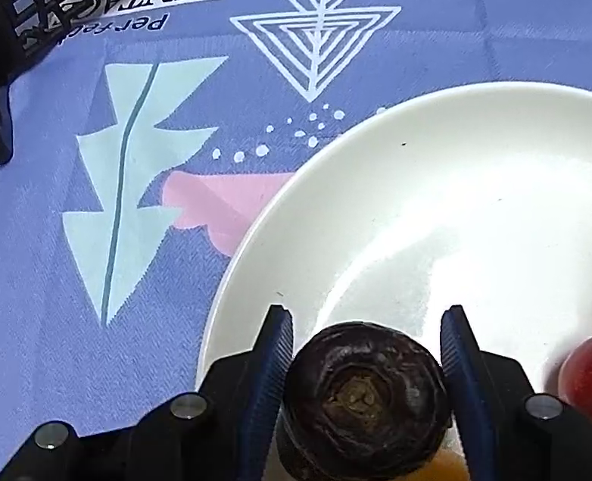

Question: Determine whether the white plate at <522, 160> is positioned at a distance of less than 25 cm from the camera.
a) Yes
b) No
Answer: a

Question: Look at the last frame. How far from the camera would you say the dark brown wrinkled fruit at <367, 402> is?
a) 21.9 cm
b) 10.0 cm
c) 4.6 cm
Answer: b

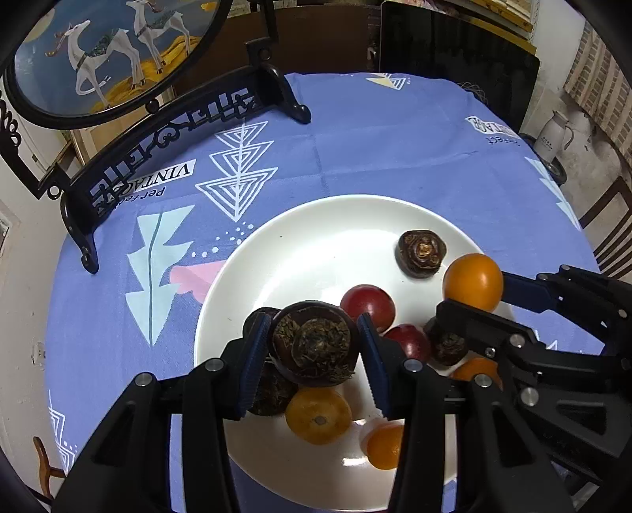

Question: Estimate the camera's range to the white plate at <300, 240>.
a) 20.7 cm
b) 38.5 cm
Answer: a

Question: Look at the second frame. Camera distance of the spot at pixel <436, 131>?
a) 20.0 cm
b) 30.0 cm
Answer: b

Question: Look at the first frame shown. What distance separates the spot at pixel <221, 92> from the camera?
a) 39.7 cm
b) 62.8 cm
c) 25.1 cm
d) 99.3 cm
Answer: c

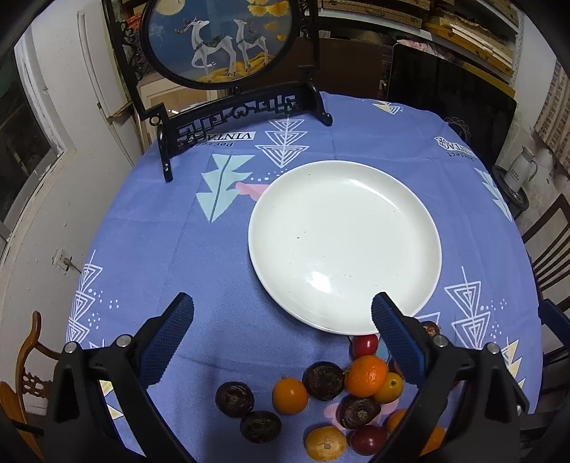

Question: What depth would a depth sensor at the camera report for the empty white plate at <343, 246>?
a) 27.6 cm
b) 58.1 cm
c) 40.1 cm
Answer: a

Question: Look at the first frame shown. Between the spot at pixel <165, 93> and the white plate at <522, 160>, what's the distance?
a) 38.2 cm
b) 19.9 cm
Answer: b

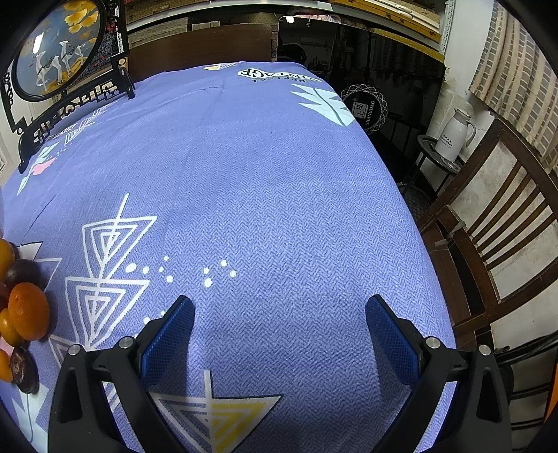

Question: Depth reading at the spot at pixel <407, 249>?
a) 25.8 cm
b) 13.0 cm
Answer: b

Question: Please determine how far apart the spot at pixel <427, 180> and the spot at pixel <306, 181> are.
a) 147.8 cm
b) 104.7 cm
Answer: a

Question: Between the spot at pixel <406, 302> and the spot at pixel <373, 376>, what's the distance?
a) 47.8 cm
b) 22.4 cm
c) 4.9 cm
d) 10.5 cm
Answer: c

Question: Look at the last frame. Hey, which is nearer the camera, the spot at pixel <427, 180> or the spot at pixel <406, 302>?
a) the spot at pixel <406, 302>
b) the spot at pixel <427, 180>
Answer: a

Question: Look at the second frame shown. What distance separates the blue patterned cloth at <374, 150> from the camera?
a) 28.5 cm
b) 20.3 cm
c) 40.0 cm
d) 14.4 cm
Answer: a

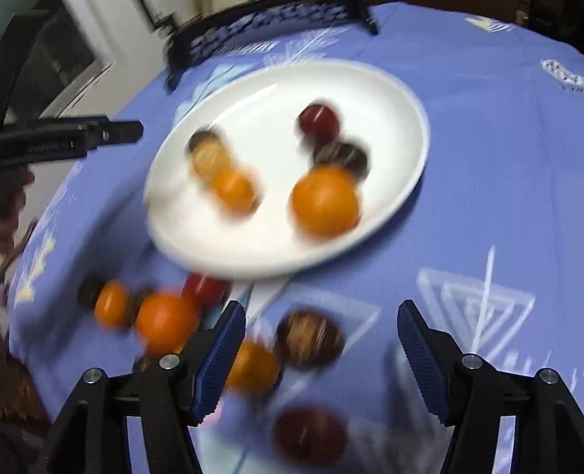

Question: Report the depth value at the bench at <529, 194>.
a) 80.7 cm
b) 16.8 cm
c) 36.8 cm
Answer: b

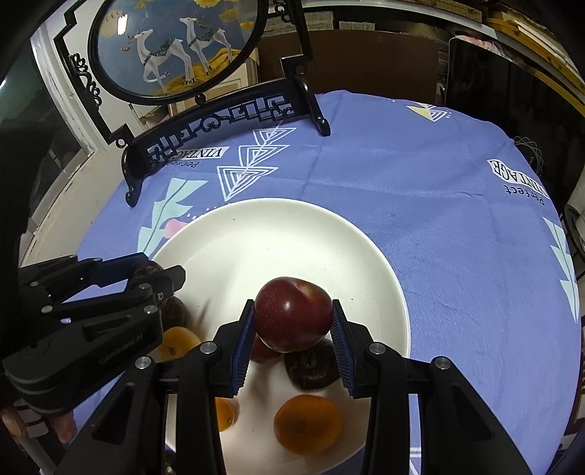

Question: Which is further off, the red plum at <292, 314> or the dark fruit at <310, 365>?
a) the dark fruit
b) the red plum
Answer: a

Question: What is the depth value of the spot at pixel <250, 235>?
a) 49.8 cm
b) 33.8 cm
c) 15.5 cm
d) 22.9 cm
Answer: d

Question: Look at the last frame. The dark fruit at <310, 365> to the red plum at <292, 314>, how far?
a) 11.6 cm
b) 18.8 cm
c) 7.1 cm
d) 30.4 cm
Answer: c

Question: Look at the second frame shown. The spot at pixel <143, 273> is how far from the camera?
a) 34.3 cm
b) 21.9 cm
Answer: b

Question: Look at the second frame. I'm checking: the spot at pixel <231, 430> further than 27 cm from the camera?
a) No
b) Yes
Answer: a

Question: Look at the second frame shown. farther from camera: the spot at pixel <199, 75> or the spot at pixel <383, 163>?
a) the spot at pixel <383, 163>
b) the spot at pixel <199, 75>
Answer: b

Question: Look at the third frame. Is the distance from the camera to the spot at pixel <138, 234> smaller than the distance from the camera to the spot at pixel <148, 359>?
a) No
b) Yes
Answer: a

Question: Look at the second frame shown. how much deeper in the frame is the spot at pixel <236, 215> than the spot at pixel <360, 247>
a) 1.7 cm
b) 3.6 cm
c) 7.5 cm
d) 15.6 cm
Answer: b

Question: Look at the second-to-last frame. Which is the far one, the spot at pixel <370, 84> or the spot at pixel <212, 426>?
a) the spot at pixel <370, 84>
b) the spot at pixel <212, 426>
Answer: a

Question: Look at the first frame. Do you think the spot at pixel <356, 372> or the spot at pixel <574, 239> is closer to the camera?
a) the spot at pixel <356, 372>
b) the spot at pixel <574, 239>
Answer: a

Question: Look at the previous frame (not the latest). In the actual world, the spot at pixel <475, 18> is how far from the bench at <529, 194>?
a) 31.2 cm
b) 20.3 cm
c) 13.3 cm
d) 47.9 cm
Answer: d

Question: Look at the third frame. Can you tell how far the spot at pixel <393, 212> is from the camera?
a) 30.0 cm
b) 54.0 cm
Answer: a

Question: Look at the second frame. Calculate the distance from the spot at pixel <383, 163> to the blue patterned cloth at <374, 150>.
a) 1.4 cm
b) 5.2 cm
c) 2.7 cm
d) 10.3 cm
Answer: c

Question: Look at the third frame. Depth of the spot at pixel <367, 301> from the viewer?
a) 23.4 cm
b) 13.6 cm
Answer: a

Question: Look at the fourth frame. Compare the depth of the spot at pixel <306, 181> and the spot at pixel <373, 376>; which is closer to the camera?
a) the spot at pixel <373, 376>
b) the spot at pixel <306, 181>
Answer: a

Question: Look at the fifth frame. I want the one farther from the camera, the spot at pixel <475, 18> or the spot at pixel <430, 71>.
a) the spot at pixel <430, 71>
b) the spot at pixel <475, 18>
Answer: b

